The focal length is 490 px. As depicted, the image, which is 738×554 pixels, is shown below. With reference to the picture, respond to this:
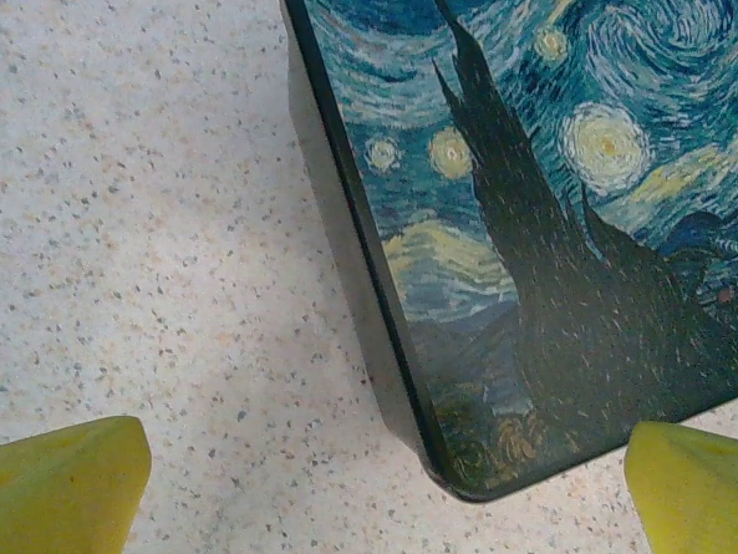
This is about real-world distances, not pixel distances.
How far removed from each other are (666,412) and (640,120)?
0.310 feet

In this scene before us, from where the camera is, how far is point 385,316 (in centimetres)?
13.7

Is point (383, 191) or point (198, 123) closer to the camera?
point (383, 191)

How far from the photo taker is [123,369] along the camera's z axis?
204mm

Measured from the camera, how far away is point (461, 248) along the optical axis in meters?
0.14

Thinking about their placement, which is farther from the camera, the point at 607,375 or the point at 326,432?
the point at 326,432

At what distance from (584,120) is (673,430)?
0.11 meters

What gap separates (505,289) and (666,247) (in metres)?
0.06

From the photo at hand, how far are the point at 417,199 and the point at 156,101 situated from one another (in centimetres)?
14.8

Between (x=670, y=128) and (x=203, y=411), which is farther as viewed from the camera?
(x=203, y=411)

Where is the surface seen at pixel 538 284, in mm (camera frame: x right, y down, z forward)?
(51, 2, 144)

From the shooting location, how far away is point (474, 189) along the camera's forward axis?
5.74 inches

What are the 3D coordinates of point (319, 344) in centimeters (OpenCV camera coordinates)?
(-2.2, 3.0, 21.7)

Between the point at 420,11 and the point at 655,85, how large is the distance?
84mm

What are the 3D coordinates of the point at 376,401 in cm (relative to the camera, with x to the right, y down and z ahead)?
(0.3, 5.5, 21.7)

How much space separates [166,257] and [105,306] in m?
0.03

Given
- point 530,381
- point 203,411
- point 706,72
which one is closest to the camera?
point 530,381

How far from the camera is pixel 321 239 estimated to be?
0.22 meters

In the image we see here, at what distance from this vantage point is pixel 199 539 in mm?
199

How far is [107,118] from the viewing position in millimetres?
216

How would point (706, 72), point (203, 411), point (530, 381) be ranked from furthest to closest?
point (203, 411)
point (706, 72)
point (530, 381)

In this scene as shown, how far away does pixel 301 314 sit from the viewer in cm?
21.8

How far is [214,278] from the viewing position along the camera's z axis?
214 mm
